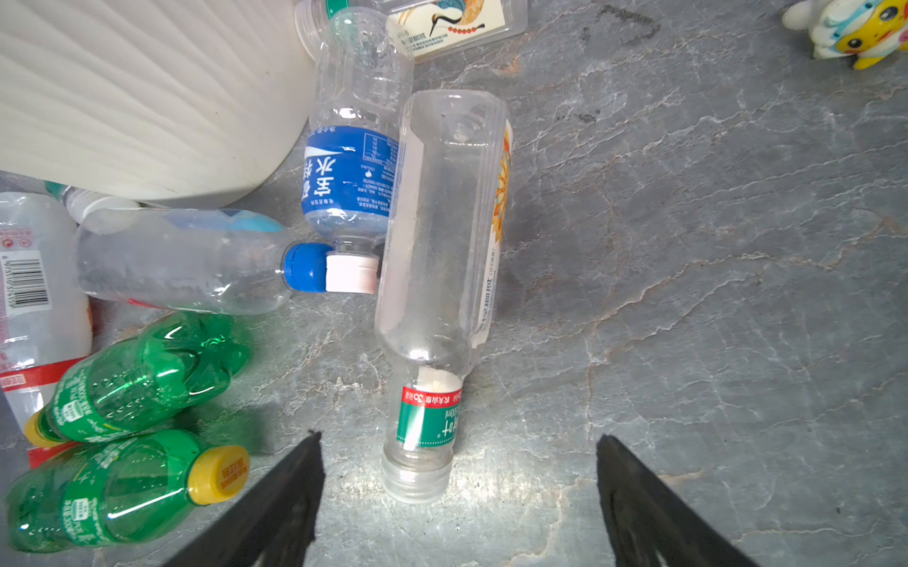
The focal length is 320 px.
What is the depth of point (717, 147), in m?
0.196
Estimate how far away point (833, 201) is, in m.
0.180
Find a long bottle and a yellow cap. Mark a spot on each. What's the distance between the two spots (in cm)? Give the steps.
Long bottle: at (442, 249), depth ~ 16.2 cm
Yellow cap: at (219, 473), depth ~ 19.7 cm
Gap across the image ~ 19.1 cm
Depth gap = 19.7 - 16.2 = 3.5 cm
Straight-line distance = sqrt(gap across the image**2 + depth gap**2) = sqrt(19.1**2 + 3.5**2) = 19.4 cm
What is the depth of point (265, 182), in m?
0.265
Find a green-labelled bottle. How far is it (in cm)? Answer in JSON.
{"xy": [115, 493], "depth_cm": 19.2}
